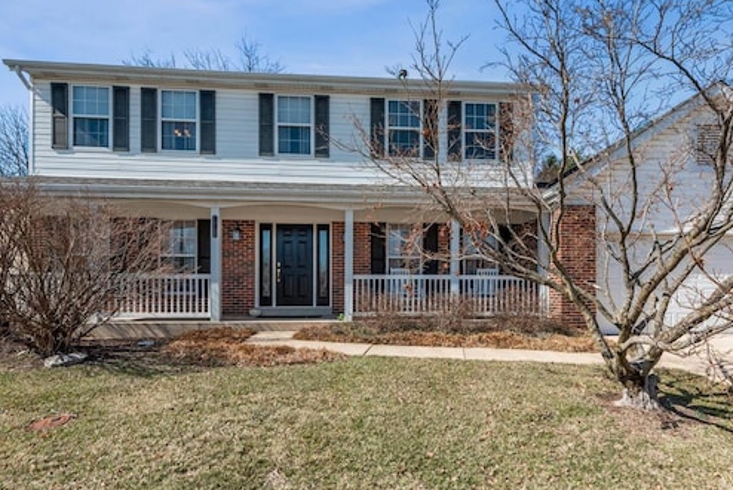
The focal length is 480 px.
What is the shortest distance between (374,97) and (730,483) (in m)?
9.95

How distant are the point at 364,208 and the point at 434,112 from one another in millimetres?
3678

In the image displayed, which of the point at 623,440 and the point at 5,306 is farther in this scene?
the point at 5,306

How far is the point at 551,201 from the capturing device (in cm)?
964

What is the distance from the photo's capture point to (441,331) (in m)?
9.25

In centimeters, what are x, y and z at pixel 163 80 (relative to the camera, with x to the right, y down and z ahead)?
(-455, -370, 1135)

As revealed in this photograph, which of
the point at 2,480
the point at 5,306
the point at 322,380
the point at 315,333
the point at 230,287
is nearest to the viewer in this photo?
the point at 2,480

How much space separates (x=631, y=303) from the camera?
4984mm

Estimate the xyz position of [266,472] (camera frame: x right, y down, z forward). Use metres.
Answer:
(-0.77, 1.76, 3.78)

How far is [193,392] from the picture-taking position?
5.64 metres

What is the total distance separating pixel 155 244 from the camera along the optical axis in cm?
799

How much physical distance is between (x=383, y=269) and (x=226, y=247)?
368cm

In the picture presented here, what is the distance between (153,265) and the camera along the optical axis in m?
8.79

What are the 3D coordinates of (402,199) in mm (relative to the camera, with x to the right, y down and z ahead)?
(772, -938, 10071)

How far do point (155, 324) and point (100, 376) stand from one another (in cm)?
324

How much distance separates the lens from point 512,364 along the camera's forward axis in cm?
689

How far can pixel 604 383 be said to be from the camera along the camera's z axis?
5.85 m

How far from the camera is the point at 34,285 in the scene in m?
7.08

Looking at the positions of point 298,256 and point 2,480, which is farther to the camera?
point 298,256

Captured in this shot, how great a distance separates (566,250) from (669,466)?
20.9 feet

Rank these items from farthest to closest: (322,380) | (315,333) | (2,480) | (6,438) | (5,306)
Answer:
(315,333), (5,306), (322,380), (6,438), (2,480)

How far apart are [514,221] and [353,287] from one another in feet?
14.2
